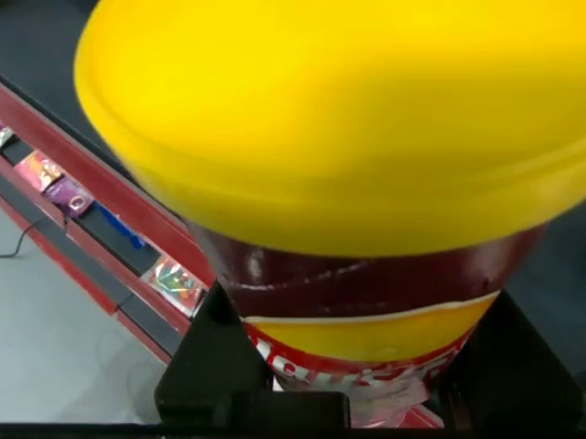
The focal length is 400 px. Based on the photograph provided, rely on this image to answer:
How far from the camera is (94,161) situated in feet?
1.303

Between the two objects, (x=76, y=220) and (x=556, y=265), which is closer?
(x=556, y=265)

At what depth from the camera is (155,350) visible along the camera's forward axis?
1.093 m

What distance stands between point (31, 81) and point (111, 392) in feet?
2.848

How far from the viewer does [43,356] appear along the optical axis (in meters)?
1.119

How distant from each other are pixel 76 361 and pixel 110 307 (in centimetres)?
15.5

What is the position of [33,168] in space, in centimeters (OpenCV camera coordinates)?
(-56.0, -10.9, 90.6)

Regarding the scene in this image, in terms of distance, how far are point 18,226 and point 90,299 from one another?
36.8cm

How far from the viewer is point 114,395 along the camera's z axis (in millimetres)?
1059

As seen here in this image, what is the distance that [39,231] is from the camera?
4.159 ft

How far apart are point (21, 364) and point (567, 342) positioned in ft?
4.168

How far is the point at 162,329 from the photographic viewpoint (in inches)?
42.95

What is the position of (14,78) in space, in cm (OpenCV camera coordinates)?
(-30.5, -15.5, 46.1)

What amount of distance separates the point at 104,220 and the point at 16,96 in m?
0.426

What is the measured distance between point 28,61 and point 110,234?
40.4 cm

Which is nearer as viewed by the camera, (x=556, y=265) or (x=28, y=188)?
(x=556, y=265)

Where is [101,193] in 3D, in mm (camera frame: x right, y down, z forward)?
(-182, -25, 397)

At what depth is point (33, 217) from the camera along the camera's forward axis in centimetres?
130.2

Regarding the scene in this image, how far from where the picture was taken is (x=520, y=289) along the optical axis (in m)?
0.310

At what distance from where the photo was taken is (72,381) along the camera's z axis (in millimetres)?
1083
